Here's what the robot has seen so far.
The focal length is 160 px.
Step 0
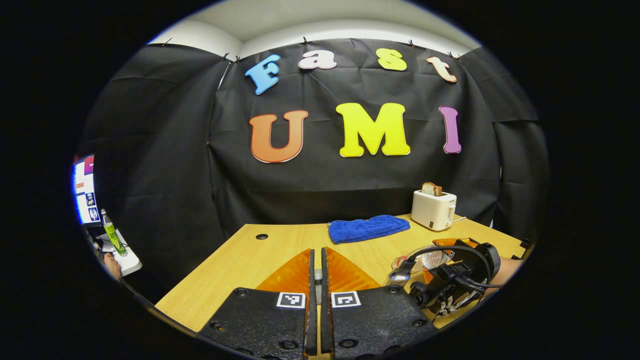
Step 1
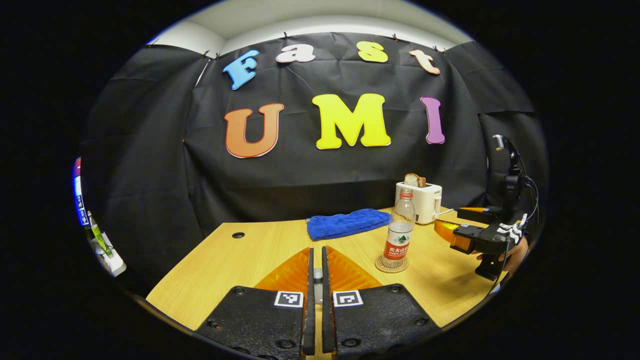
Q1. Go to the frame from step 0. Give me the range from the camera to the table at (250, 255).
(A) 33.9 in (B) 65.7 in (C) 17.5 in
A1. C

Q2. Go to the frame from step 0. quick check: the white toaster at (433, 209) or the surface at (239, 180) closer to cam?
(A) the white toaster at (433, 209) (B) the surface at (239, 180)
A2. A

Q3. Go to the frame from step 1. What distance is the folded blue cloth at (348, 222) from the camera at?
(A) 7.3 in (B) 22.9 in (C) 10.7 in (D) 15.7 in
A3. B

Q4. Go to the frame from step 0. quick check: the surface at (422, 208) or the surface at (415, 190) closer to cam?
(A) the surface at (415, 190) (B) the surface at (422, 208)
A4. B

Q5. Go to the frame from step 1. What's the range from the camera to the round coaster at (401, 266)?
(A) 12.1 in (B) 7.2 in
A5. A

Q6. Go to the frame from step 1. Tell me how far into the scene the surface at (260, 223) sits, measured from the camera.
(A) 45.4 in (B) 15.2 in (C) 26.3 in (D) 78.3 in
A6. C

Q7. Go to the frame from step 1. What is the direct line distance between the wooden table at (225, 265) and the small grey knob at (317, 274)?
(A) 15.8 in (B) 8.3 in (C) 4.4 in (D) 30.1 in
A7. A

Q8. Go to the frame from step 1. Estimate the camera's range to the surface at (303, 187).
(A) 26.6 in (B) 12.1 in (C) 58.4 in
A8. A

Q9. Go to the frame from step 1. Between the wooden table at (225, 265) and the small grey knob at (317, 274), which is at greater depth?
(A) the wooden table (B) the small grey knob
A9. A

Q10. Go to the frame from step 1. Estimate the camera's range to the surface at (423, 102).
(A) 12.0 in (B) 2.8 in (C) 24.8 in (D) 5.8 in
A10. C

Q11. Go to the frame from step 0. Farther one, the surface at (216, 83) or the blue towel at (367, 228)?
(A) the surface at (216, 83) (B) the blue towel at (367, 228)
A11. A

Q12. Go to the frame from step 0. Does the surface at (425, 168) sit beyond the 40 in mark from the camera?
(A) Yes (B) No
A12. B

